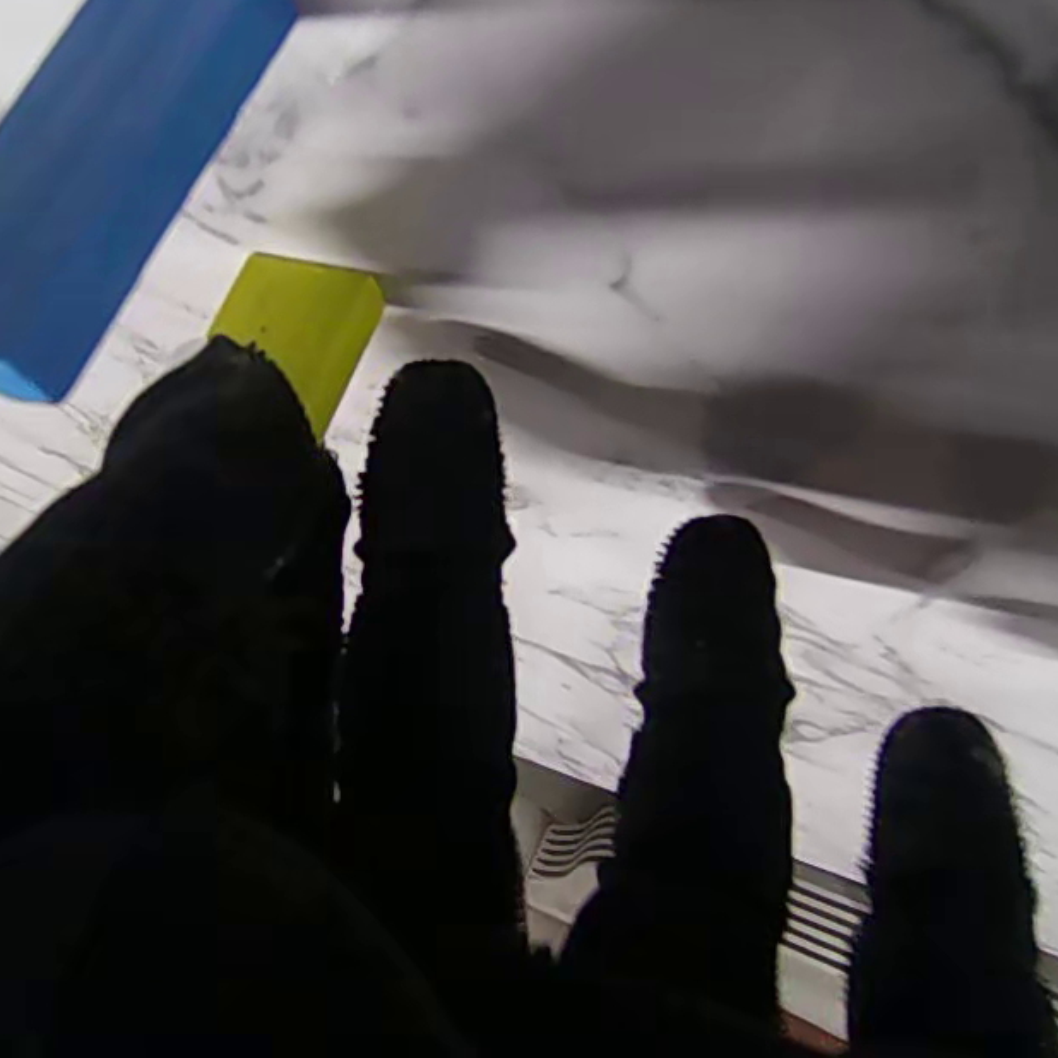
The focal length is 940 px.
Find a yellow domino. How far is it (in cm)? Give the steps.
Pixel: (303, 310)
Endpoints: (226, 298), (357, 361)
Size in pixels = √((357 − 226)² + (361 − 298)²) = 145 px
Actual size ≈ 2.0 cm
Depth = focal length × actual size / size in pixels = 940 × 2.0 / 145 = 13.0 cm
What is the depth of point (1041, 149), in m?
0.069
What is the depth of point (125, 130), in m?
0.077
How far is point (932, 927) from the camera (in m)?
0.118
